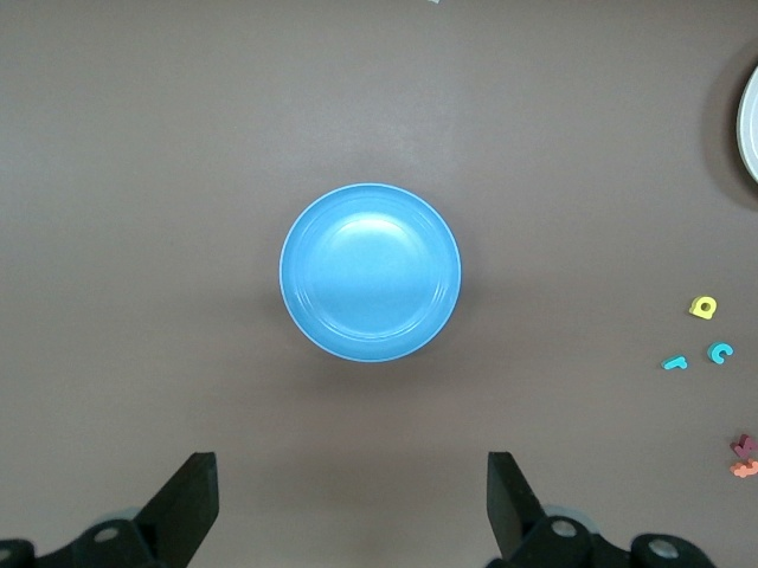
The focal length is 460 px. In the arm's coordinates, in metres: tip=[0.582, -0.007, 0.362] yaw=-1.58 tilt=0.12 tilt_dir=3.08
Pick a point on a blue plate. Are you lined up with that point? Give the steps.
Blue plate: at (370, 272)
Going straight down, the gripper lands at: (375, 279)
Gap right in the image ≈ -0.006 m
Gap up in the image ≈ 0.008 m
Image right, in the arm's axes = (cos(yaw), sin(yaw)) = (cos(-1.58), sin(-1.58)) = (-0.009, -1.000)
Image up, in the arm's axes = (-sin(yaw), cos(yaw)) = (1.000, -0.009)
Move = gap right × image right + gap up × image up = -0.006 × (-0.009, -1.000) + 0.008 × (1.000, -0.009) = (0.008, 0.006) m
Target = tip + move = (0.582, -0.007) + (0.008, 0.006) = (0.590, -0.001) m
Length of the move = √(0.008² + 0.006²) = 0.010 m
Lined up (within 0.02 m)? 0.010 < 0.02, so yes
